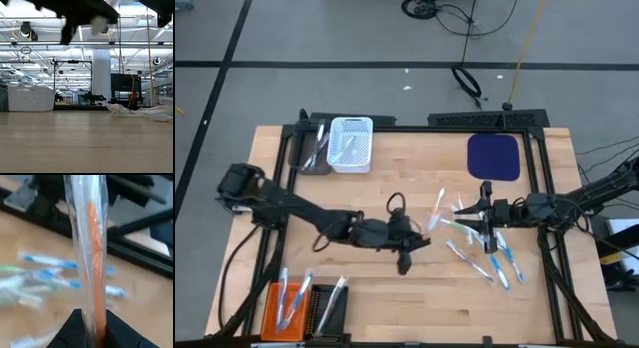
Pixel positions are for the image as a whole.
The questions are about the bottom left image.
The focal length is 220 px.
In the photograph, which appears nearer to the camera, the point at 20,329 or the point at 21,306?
the point at 20,329

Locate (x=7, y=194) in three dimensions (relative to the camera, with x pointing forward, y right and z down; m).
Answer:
(0.519, -0.185, -0.155)

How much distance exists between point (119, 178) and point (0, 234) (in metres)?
0.56

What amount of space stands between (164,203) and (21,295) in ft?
2.20

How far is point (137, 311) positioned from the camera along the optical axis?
403 millimetres

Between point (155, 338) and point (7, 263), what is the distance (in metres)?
0.28

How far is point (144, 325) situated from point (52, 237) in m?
0.26

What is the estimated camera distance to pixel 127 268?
1.638ft

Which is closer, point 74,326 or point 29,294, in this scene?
point 74,326

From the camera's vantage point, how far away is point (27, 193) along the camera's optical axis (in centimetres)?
53.1

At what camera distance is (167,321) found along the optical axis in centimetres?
41.3

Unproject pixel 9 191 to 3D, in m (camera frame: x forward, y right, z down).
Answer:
(0.531, -0.183, -0.165)

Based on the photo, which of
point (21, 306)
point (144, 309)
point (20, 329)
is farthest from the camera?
point (144, 309)

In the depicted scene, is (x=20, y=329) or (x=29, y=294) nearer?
(x=20, y=329)

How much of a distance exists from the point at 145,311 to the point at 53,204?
11.72 inches

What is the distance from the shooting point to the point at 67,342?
0.229 feet

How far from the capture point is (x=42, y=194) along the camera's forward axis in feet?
1.60

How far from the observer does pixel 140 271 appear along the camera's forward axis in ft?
1.68

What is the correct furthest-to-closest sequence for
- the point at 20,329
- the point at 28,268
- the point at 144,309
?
the point at 144,309
the point at 28,268
the point at 20,329

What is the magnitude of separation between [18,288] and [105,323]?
256mm

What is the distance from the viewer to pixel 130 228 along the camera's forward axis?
48.0 cm

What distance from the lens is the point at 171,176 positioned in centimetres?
21.6

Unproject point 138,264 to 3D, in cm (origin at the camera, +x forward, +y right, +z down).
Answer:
(52.3, 11.7, 0.7)
